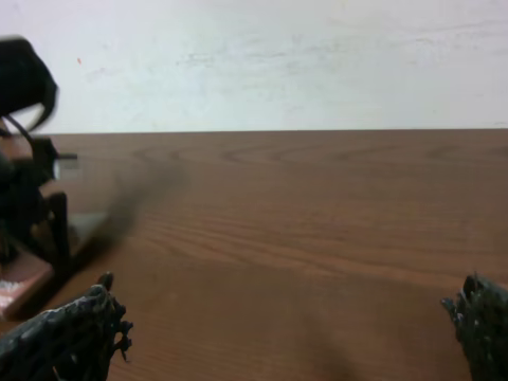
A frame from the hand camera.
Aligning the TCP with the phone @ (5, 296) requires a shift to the left.
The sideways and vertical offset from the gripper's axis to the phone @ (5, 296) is 26 cm to the left and 16 cm down.
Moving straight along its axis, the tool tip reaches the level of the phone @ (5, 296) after 18 cm.
